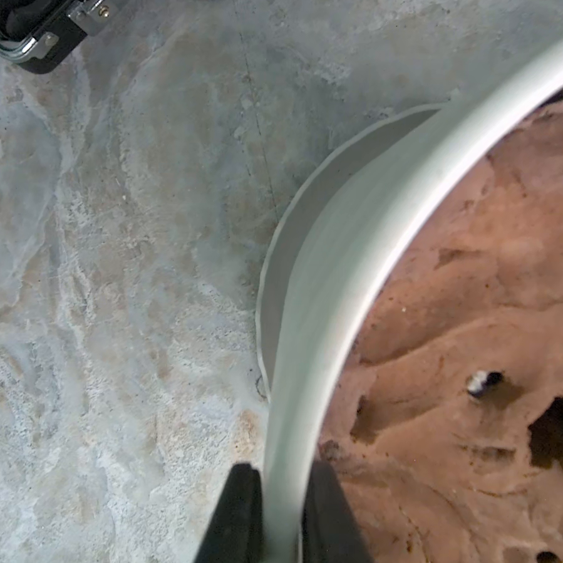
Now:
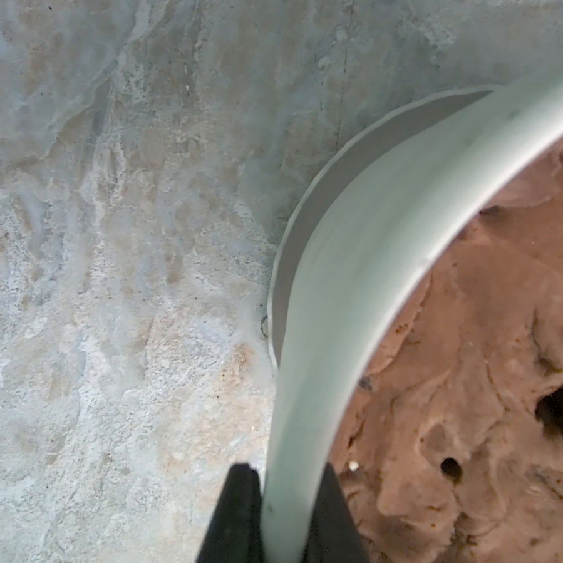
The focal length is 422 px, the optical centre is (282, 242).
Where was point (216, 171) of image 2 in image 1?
[172, 262]
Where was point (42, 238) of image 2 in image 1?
[34, 376]
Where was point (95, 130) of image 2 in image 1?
[54, 263]
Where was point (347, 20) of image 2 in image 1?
[247, 88]
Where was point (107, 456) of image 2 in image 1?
[152, 559]
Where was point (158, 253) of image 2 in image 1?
[143, 355]
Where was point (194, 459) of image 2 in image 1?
hidden
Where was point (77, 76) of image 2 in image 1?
[24, 221]
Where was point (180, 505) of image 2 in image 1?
out of view
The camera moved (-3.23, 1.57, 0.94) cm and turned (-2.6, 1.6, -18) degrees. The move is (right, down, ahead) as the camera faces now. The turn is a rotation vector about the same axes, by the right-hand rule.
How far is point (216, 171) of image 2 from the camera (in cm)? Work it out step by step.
Same point in image 1: (172, 262)
Lens distortion: small
Corrected for the turn = (172, 262) rotated by (2.6, -1.6, 18) degrees = (162, 206)
Shift in x = 162 - 216 = -54 px
Pixels from centre = 162 - 282 = -120 px
Depth = (focal length × move right - pixels from centre × move ahead) / shift = (422 × (-3.23) - (-120) × 0.94) / (-54) = (-1363.06 - (-112.8)) / (-54) = -1250.26 / (-54) = 23.2 cm
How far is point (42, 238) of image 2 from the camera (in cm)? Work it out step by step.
Same point in image 1: (34, 376)
Lens distortion: small, but non-square pixels can throw off triangulation
Depth ≈ 23.9 cm
